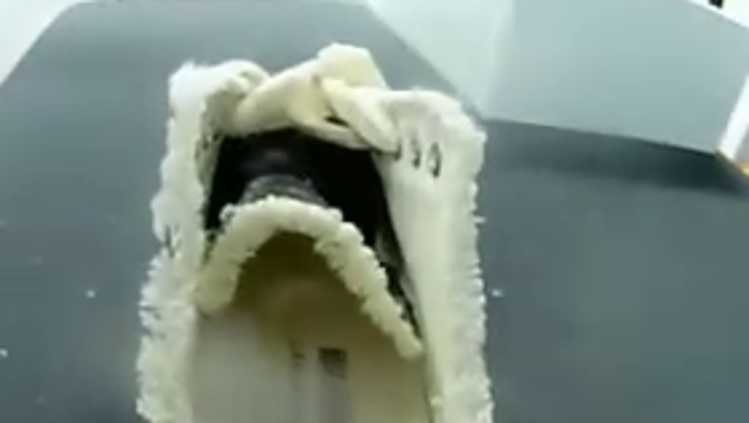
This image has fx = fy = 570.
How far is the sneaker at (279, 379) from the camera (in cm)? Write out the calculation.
Physical size: about 8.1 cm
Opposite edges: (139, 384), (484, 374)
Size in pixels = sqrt((484 - 139)^2 + (384 - 374)^2) = 345 px
Depth = focal length * physical size / size in pixels = 570 * 8.1 / 345 = 13.4 cm
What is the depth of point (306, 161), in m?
0.18
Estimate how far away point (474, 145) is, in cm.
12.7
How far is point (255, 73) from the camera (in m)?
0.18
